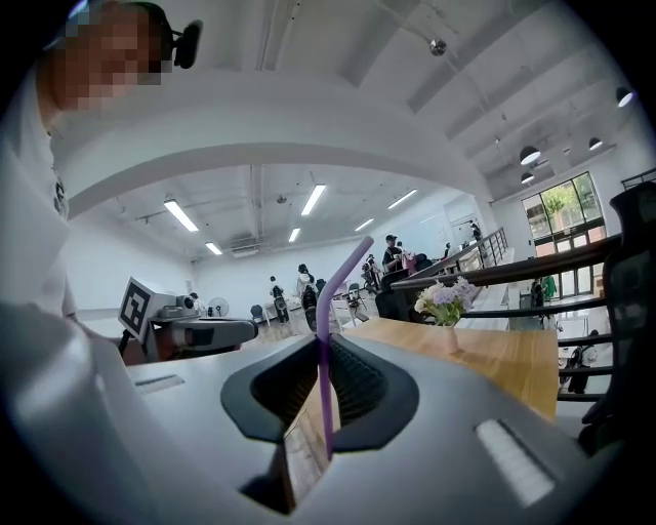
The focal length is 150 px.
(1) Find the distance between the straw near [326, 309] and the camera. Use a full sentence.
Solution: The straw near [326, 309] sits 3.9 in from the camera.
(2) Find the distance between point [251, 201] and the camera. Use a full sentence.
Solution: Point [251, 201] sits 136.3 in from the camera.
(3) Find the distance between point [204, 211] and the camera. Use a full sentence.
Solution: Point [204, 211] sits 125.9 in from the camera.
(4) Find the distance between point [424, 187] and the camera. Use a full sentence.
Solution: Point [424, 187] sits 174.9 in from the camera.
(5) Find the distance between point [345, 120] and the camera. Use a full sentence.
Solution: Point [345, 120] sits 48.5 in from the camera.
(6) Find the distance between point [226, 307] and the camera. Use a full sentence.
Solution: Point [226, 307] sits 203.3 in from the camera.
